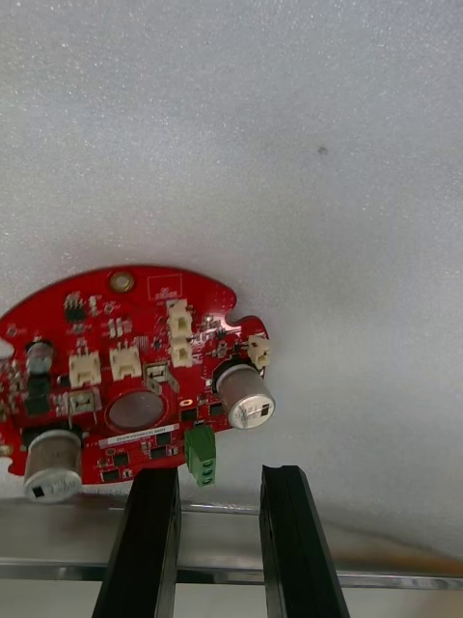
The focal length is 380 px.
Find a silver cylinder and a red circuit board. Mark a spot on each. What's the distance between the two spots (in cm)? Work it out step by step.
Silver cylinder: pixel (245, 398), depth ≈ 11.7 cm
Red circuit board: pixel (142, 316), depth ≈ 11.2 cm
Offset in the image plane ≈ 4.0 cm
Depth offset = 11.7 - 11.2 = 0.5 cm
Straight-line distance = sqrt(offset in the image plane^2 + depth offset^2) = sqrt(4.0^2 + 0.5^2) = 4.0 cm
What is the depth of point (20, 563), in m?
0.132
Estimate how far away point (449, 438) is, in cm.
16.8
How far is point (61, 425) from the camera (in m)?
0.124
